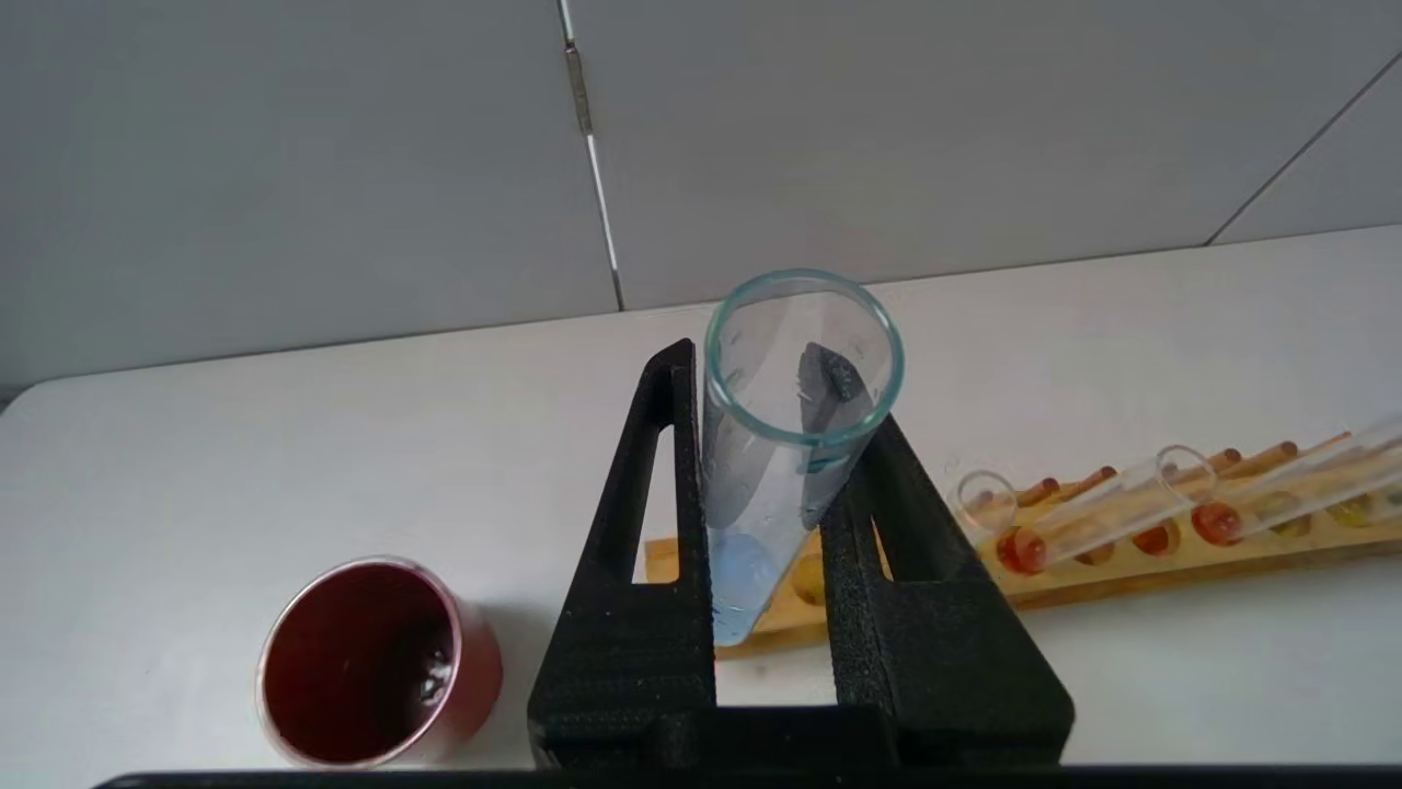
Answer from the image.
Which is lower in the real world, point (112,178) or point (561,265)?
Point (561,265).
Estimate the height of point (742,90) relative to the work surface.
About 17.0cm.
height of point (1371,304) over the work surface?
About 0.0cm.
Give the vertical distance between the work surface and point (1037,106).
About 14.1cm.
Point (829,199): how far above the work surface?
About 8.9cm.
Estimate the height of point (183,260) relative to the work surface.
About 9.9cm.
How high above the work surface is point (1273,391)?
About 0.0cm.
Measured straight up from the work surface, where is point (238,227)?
About 11.8cm.
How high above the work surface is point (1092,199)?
About 6.2cm.
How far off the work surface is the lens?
About 39.3cm.
